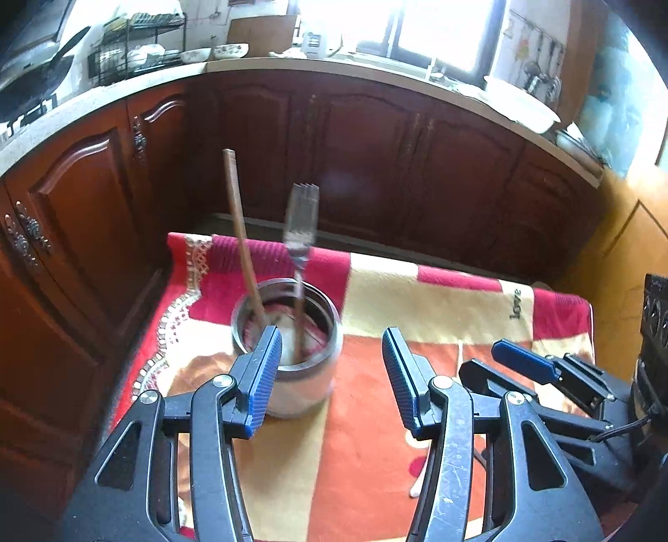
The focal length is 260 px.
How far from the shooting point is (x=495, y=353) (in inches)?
6.25

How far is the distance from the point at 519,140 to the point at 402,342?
1009 mm

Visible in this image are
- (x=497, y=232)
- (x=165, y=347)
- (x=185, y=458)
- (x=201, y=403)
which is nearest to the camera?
(x=201, y=403)

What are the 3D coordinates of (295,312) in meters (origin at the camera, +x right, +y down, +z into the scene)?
(-0.030, 0.034, 0.221)

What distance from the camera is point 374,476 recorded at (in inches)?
8.33

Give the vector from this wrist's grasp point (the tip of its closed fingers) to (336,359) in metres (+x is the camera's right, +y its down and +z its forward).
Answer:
(0.005, 0.035, 0.069)

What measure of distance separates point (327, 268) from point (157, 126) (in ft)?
2.42

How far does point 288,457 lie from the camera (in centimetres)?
21.8

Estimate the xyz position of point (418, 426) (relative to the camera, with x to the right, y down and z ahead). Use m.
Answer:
(0.027, 0.048, 0.066)

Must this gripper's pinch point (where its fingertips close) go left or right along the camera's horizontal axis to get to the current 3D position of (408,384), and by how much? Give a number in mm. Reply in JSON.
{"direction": "right", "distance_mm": 27}

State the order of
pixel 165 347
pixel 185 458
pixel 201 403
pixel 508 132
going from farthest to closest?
pixel 508 132, pixel 165 347, pixel 185 458, pixel 201 403

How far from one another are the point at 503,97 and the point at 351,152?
0.69 metres

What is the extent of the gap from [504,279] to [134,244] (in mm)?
1656

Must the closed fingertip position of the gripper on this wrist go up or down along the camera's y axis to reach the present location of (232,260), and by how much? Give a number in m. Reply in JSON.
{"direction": "up", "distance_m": 0.053}

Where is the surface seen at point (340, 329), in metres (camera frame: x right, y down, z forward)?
(0.008, 0.045, 0.203)

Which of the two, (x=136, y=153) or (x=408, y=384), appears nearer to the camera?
(x=408, y=384)

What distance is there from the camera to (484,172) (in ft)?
2.64

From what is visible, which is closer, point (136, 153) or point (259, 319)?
point (259, 319)

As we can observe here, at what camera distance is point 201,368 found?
0.27 meters

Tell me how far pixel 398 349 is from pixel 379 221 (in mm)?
1024

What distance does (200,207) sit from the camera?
3.373 ft

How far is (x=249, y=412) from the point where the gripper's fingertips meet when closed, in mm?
66

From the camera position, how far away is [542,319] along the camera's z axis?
34.8 centimetres

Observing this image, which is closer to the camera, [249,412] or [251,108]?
[249,412]

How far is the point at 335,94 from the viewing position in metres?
0.71

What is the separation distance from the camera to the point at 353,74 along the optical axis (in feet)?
2.10

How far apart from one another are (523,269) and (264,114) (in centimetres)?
141.4
